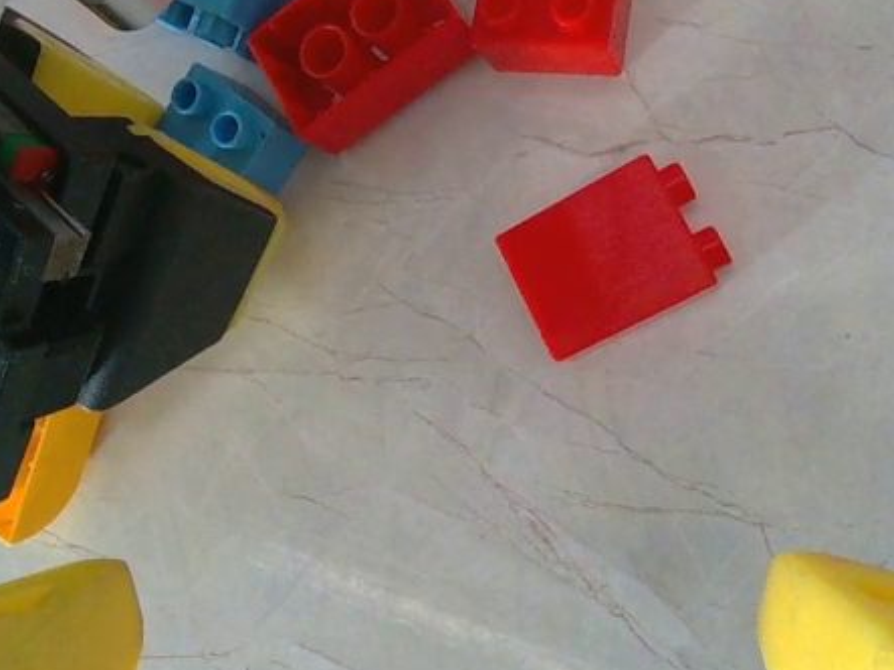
Query: Looking at the picture, what's the actual width of the red two-stud brick at pixel (602,261)?
Result: The red two-stud brick at pixel (602,261): about 3.7 cm.
Query: The red two-stud brick at pixel (602,261) or the blue brick at pixel (216,116), which one's closer?
Result: That would be the red two-stud brick.
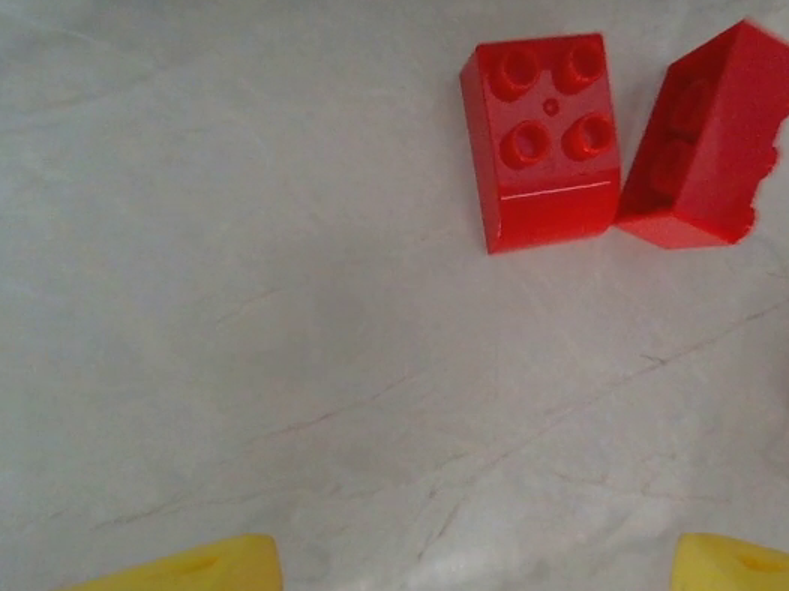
Query: Looking at the picture, what's the actual width of the red studded plastic brick at pixel (537,107)?
Result: The red studded plastic brick at pixel (537,107): about 3.4 cm.
